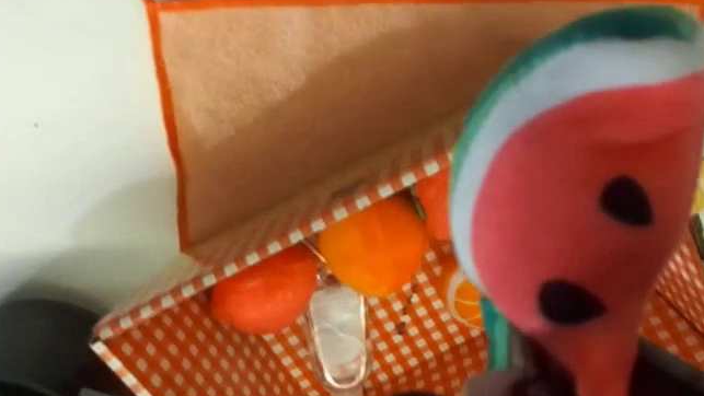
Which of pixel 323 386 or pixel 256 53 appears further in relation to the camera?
pixel 323 386

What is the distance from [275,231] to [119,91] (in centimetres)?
11.6

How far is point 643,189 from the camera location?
12.8 cm

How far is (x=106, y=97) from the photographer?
415 mm

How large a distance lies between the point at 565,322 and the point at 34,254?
0.380m

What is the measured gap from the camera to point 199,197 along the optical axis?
0.437 metres

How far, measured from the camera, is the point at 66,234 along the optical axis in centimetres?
44.8

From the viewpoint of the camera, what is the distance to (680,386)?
123 millimetres

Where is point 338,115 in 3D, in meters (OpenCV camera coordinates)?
(-0.006, -0.042, 0.419)

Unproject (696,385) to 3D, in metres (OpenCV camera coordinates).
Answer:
(0.055, 0.030, 0.122)

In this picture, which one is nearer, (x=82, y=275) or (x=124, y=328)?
(x=124, y=328)

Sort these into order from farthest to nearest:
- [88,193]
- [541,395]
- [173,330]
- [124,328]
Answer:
[88,193] → [173,330] → [124,328] → [541,395]

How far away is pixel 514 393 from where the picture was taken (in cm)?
12.4

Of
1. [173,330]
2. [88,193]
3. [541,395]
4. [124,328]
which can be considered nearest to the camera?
[541,395]

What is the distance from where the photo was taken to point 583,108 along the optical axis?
0.129 meters

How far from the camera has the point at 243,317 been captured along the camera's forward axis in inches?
16.05

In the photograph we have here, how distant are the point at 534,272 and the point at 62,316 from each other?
0.364 m

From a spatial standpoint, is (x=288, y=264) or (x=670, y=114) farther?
(x=288, y=264)

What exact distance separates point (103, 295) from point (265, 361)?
0.323ft

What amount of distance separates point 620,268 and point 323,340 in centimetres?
33.5

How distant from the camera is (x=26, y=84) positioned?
41.2cm

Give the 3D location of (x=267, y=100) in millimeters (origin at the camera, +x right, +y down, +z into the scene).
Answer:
(-42, -49, 415)
